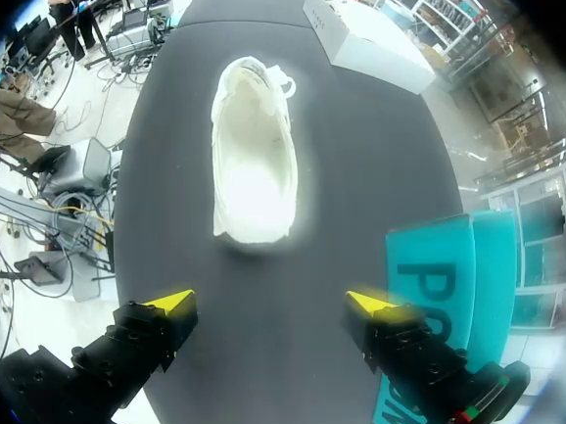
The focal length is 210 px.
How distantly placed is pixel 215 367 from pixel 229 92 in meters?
0.321

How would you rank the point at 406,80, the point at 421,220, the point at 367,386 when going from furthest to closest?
the point at 406,80 → the point at 421,220 → the point at 367,386

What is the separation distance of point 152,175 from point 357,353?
402 mm

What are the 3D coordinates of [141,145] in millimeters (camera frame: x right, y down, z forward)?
(-212, -104, 248)

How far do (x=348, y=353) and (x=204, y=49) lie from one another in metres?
0.621

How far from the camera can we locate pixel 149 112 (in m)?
0.262

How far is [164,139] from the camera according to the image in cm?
25.8

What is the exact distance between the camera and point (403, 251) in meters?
0.257

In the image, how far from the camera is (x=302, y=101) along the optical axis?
0.321 metres

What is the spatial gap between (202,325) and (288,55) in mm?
509

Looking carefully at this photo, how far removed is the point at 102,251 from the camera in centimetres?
70.7

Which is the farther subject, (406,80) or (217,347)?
(406,80)

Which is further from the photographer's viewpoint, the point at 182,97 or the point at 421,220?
the point at 421,220

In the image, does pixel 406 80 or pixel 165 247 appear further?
pixel 406 80

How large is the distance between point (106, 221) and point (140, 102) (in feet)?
2.614

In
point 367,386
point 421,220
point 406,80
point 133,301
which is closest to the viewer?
point 133,301

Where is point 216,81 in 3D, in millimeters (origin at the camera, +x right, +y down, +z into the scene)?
(-112, -230, 298)

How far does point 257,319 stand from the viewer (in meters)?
0.234

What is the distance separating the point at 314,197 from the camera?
286mm

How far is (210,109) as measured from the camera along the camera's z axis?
0.928ft

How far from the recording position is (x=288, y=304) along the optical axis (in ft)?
0.810

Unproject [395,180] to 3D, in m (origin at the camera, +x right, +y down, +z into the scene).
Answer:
(0.200, -0.057, 0.328)

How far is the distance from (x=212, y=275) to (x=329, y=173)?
216mm
